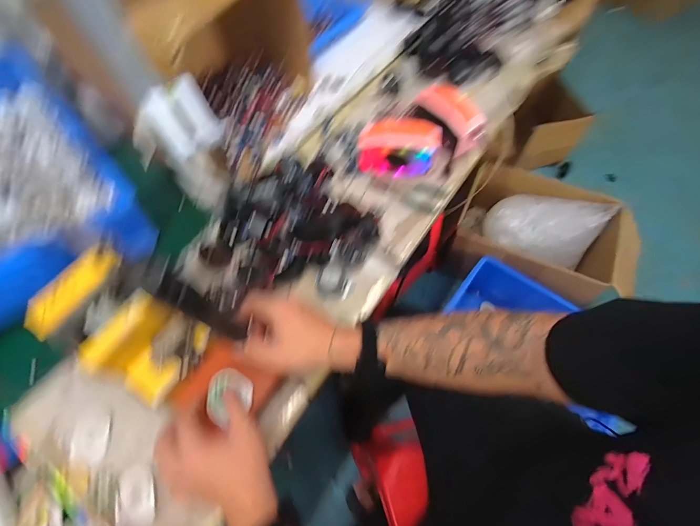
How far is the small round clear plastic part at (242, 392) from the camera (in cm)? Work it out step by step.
Edge pixels: (225, 368), (225, 428)
True size ≈ 7.9 cm
Size in pixels = 428 - 368 = 60 px
Focal length ≈ 330 px
Depth = focal length * true size / size in pixels = 330 * 7.9 / 60 = 43.5 cm
